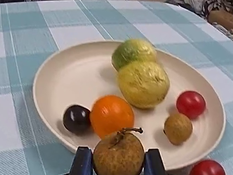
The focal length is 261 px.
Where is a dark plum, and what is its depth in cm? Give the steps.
Position in the image: (77, 118)
Edges: (63, 114), (90, 123)
Span in the image = √((90 − 63)² + (123 − 114)²) = 28 px
Actual span ≈ 2.5 cm
Distance = focal length × actual span ÷ span in the image = 261 × 2.5 ÷ 28 = 23.3 cm
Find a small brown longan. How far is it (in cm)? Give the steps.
Position in the image: (178, 128)
Edges: (167, 139), (188, 118)
Span in the image = √((188 − 167)² + (139 − 118)²) = 30 px
Actual span ≈ 2.7 cm
Distance = focal length × actual span ÷ span in the image = 261 × 2.7 ÷ 30 = 23.5 cm
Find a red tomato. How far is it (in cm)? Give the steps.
Position in the image: (191, 105)
Edges: (178, 95), (204, 112)
Span in the image = √((204 − 178)² + (112 − 95)²) = 31 px
Actual span ≈ 3.3 cm
Distance = focal length × actual span ÷ span in the image = 261 × 3.3 ÷ 31 = 27.8 cm
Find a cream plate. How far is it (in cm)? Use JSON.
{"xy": [57, 80], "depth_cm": 27.9}
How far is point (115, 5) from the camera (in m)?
0.527
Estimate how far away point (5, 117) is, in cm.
23.7
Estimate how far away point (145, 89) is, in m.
0.247
